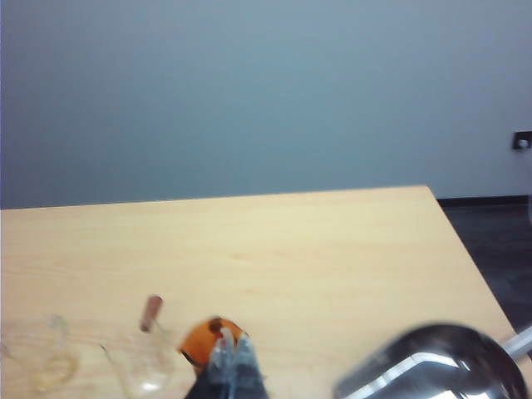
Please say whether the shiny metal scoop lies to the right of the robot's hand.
yes
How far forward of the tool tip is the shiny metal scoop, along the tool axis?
17.6 centimeters
